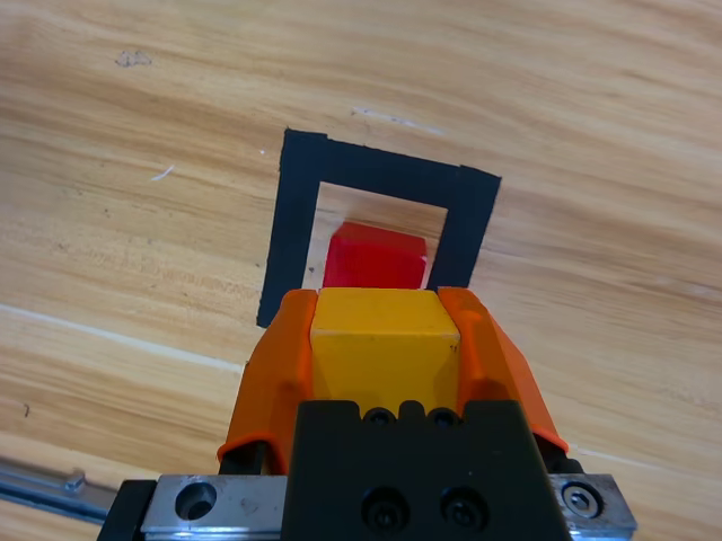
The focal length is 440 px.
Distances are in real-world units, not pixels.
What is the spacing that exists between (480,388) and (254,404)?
0.05 metres

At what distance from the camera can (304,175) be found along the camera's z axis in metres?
0.21

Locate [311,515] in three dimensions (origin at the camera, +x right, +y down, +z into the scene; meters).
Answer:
(-0.007, 0.034, 0.063)

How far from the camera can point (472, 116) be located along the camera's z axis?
19.6 cm

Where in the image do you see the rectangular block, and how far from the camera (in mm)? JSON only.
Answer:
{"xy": [378, 259], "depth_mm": 179}

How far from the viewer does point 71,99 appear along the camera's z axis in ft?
0.70

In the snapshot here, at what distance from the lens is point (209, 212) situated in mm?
223

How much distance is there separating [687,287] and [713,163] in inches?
2.26

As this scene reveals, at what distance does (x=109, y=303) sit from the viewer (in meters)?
0.25

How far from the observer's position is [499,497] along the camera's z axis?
0.07m

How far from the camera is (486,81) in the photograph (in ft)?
0.63

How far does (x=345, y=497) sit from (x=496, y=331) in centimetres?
6.7

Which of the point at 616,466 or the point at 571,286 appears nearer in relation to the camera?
the point at 571,286

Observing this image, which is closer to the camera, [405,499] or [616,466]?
[405,499]

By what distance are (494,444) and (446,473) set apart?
11 mm

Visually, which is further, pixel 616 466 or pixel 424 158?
pixel 616 466

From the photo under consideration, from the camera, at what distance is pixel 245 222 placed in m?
0.22

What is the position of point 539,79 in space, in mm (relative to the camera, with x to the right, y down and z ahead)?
(77, -86, 189)
